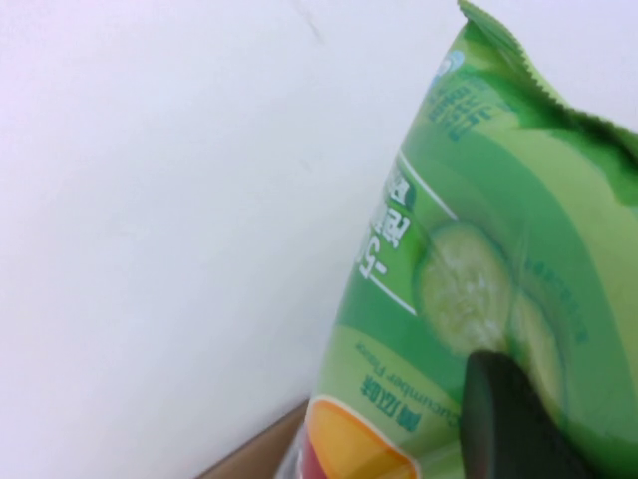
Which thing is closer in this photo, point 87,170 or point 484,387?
point 484,387

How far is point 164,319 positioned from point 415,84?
182mm

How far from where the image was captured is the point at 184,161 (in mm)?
290

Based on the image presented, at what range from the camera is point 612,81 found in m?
0.344

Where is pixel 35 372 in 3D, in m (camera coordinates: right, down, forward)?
(-0.147, 0.066, 0.319)

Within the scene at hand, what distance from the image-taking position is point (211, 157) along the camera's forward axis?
0.293 metres

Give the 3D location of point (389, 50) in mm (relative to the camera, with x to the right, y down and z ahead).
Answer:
(36, -97, 296)

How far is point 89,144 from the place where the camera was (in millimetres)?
274

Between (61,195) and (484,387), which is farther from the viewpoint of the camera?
(61,195)

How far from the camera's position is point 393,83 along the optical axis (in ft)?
1.000

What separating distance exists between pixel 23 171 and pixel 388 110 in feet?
0.578

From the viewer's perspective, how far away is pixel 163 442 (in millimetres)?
369

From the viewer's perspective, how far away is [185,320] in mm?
333

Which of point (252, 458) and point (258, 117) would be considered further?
point (252, 458)

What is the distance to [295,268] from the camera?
13.38 inches

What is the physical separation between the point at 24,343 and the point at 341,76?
0.209 m

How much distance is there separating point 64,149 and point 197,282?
0.314 ft

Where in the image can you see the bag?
(478, 250)
